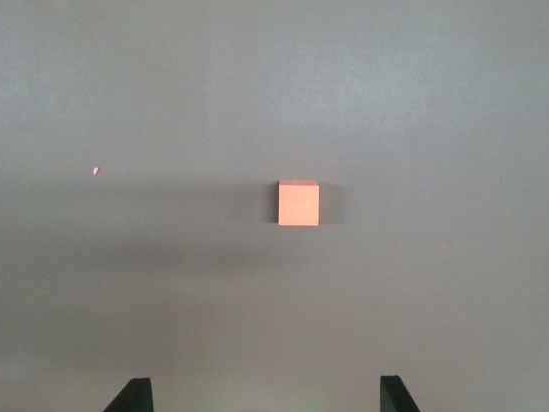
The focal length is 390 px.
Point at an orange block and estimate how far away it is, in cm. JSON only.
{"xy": [297, 194], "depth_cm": 57.1}
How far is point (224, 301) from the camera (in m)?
0.69
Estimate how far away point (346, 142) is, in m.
0.61
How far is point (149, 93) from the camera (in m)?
0.59
